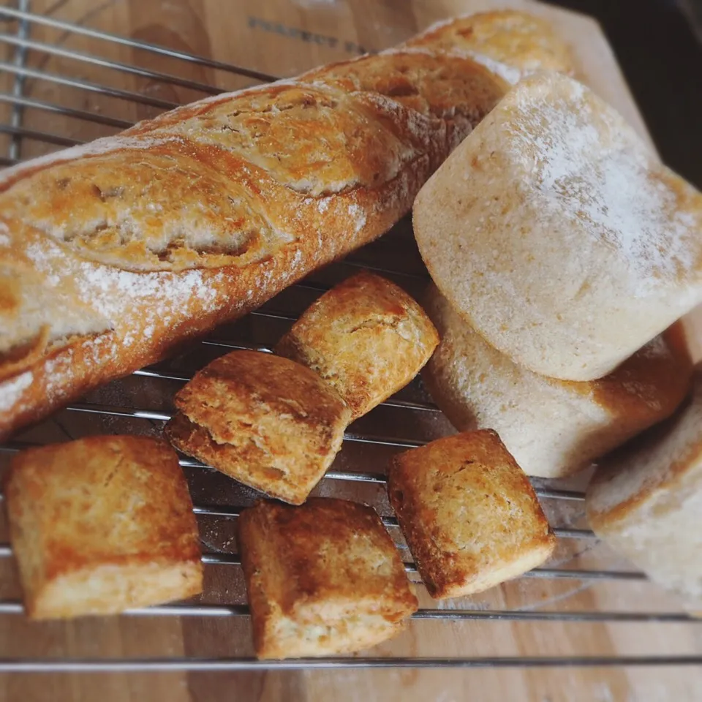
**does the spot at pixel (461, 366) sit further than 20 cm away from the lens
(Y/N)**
Y.

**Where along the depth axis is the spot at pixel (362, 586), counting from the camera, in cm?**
29.6

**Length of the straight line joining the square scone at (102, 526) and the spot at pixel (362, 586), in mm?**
71

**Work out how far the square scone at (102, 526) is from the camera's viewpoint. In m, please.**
0.279

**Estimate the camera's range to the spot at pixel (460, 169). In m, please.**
0.331

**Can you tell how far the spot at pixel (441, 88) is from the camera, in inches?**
15.1

